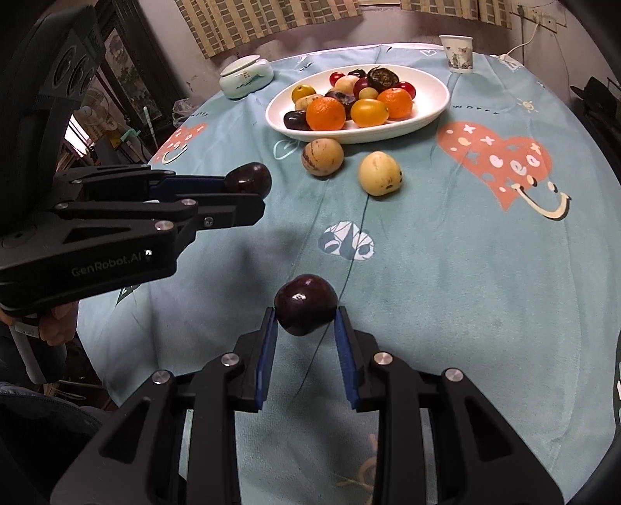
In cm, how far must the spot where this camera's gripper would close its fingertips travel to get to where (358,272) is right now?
5.9

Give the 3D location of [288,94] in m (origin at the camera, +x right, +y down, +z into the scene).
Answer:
(-0.031, -0.258, 0.324)

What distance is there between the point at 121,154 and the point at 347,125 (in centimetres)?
323.4

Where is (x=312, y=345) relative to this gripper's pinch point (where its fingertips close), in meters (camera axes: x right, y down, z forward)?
(0.002, 0.024, 0.022)

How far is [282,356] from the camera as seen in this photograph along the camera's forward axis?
0.497 feet

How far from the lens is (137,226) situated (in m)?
0.063

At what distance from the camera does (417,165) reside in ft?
0.661

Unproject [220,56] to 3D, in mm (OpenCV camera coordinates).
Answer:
(-519, -1171, 983)

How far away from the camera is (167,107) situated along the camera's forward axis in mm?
1182

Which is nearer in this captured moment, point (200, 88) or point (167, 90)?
point (167, 90)

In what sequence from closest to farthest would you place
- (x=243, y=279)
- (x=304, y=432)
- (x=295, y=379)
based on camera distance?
(x=304, y=432) < (x=295, y=379) < (x=243, y=279)

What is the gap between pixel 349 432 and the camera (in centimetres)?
11.1

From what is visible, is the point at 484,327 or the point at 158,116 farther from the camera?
the point at 158,116

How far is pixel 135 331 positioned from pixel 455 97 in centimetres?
52.4

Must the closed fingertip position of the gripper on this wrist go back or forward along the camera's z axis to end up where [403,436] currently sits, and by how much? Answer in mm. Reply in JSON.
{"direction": "back", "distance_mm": 86}

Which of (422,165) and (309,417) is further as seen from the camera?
(422,165)

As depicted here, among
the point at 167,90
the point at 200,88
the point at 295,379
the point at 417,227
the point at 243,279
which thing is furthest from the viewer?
the point at 200,88

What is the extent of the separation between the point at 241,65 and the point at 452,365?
62.6 centimetres

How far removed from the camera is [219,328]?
0.177 metres

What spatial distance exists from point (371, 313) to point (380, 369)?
0.081 metres

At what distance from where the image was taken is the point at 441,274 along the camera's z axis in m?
0.149

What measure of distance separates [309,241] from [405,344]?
11.1cm

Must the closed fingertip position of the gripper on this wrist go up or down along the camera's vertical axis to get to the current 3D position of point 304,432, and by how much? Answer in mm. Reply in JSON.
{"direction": "down", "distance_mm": 74}

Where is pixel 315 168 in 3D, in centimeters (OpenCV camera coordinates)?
(0.8, -8.1, 21.5)

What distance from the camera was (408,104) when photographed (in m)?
0.220

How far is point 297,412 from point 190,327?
0.118 meters

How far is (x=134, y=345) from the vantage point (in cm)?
19.2
